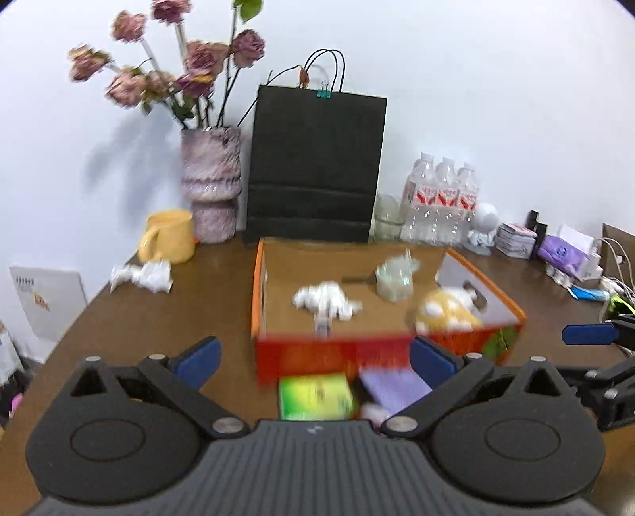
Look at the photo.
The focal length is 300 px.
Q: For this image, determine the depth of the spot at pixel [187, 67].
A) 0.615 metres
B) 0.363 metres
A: B
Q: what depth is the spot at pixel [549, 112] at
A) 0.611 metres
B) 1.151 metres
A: A
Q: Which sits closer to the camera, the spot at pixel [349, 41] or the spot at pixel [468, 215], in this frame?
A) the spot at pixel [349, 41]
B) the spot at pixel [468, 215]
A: A
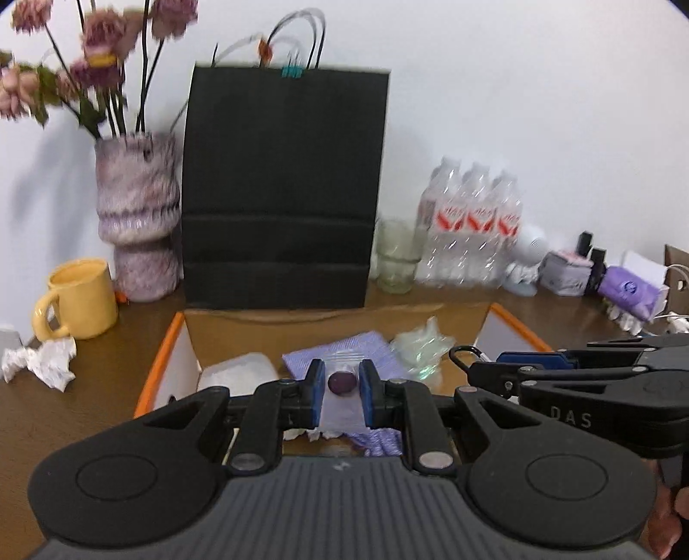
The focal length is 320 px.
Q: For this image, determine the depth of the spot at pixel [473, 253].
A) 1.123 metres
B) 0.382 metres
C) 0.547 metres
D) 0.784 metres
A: C
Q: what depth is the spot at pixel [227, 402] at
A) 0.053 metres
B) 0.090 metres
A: B
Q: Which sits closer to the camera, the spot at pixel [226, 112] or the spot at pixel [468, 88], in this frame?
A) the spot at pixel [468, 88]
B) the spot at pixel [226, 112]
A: B
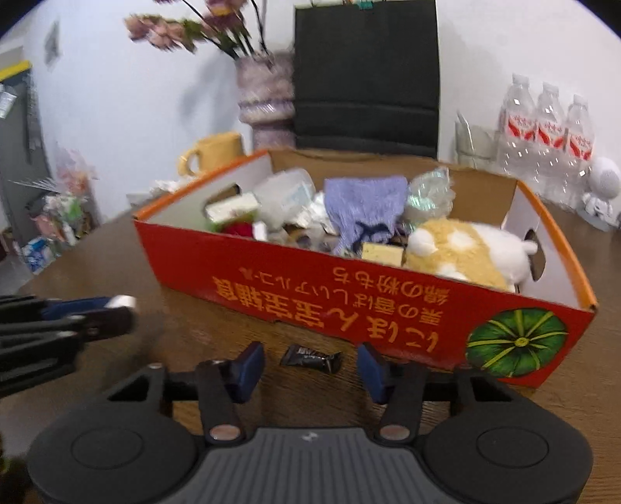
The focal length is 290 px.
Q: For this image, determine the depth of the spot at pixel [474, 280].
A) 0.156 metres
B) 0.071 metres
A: A
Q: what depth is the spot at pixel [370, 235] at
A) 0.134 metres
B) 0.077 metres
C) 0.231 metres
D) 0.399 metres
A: C
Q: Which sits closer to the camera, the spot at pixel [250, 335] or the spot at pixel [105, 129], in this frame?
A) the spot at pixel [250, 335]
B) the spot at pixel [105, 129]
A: A
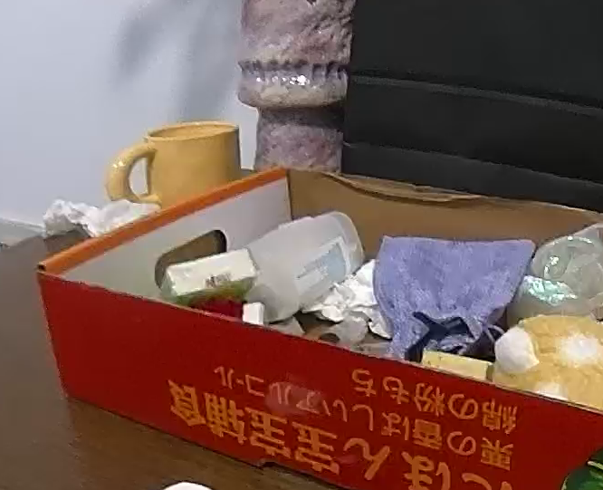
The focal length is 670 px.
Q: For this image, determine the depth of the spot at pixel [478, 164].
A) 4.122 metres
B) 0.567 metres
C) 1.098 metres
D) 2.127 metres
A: B
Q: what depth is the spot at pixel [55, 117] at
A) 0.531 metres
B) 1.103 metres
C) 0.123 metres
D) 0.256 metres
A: B
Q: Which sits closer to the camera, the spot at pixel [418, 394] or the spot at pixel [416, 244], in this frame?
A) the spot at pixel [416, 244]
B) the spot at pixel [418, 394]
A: B
